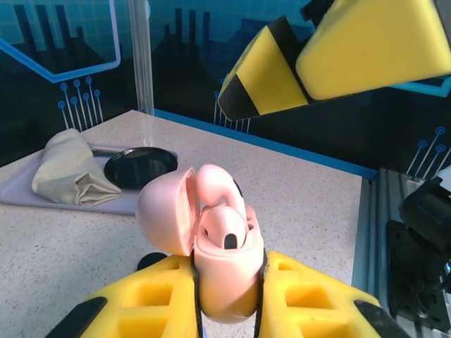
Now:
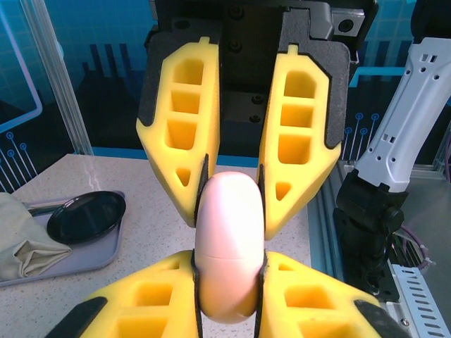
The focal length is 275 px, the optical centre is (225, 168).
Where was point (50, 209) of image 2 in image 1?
[109, 153]
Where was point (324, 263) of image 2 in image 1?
[366, 271]
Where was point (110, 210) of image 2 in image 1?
[163, 167]
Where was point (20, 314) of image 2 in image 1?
[70, 235]
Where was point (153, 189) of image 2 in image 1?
[204, 158]
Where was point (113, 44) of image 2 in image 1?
[197, 10]
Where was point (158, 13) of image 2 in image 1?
moved
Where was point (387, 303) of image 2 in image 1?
[434, 330]
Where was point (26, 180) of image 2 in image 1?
[93, 124]
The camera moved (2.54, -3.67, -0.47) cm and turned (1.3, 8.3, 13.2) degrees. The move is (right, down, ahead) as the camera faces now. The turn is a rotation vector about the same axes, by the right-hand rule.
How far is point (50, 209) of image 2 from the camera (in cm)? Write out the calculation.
Same point in image 1: (109, 153)
Lens distortion: small
Without the rotation = (109, 153) rotated by (-1.3, -8.3, -13.2) degrees = (59, 192)
Shift in y = 192 - 209 = -17 px
Pixels from centre = 192 - 168 = 24 px
Depth = (focal length * move down - pixels from centre * move ahead) / shift = (275 * (-3.67) - 24 * (-0.47)) / (-17) = (-1009.25 - (-11.28)) / (-17) = -997.97 / (-17) = 58.7 cm
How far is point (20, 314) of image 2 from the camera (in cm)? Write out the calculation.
Same point in image 1: (70, 235)
Lens distortion: small
Without the rotation = (70, 235) rotated by (-1.3, -8.3, -13.2) degrees = (34, 290)
Shift in y = 290 - 314 = -24 px
Pixels from centre = 290 - 168 = 122 px
Depth = (focal length * move down - pixels from centre * move ahead) / shift = (275 * (-3.67) - 122 * (-0.47)) / (-24) = (-1009.25 - (-57.34)) / (-24) = -951.91 / (-24) = 39.7 cm
